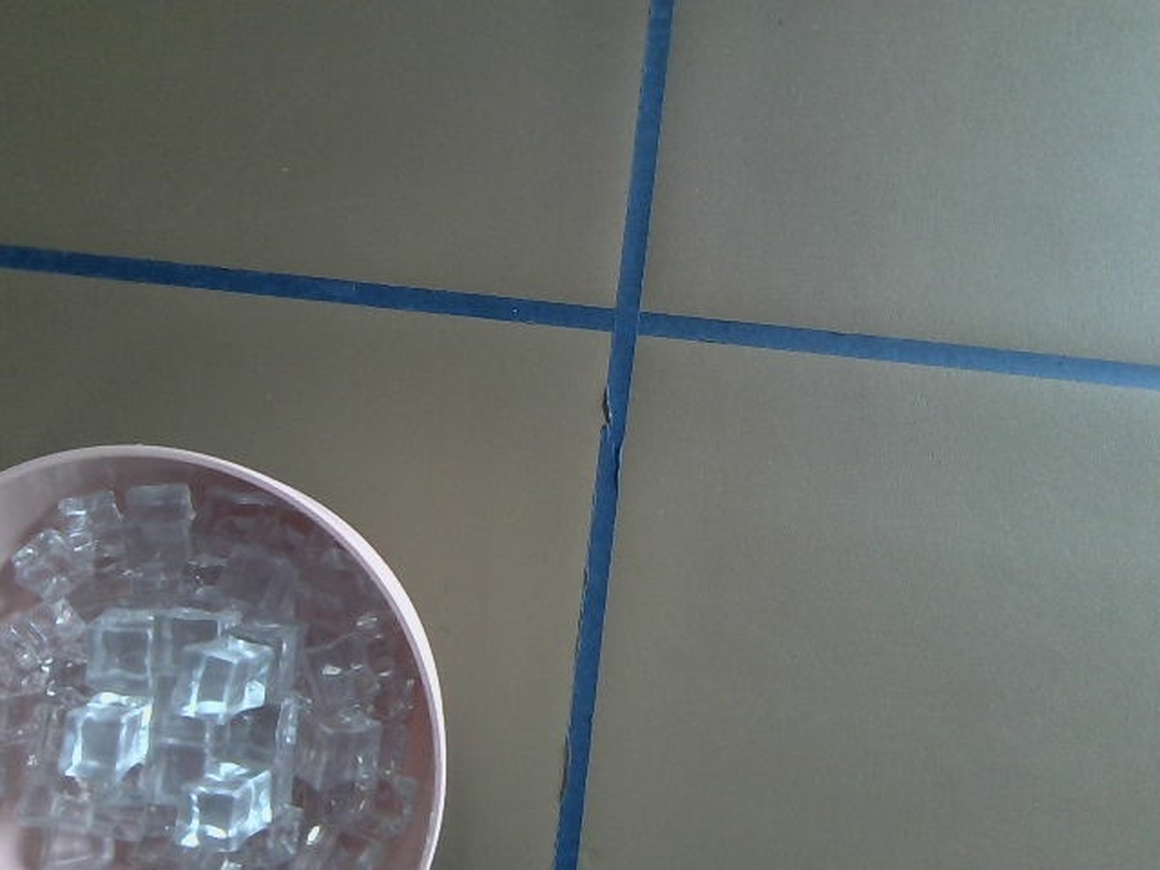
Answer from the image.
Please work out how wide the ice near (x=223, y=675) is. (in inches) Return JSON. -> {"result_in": 1.2}
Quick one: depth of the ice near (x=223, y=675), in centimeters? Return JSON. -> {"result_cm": 30.5}
